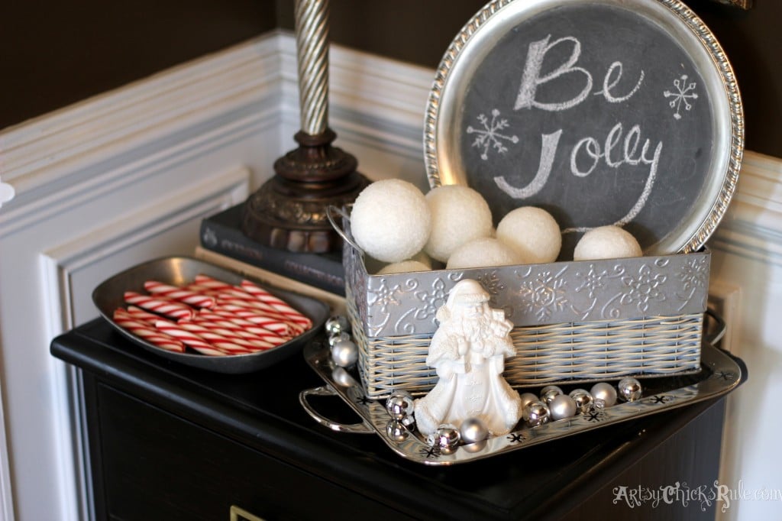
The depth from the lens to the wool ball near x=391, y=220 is 1.33 m.
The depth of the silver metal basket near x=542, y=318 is 1.34 m.
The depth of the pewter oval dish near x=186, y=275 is 1.60 m.
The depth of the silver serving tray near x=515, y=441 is 1.28 m.
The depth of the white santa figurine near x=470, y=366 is 1.29 m.
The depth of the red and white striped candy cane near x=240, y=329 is 1.47 m.
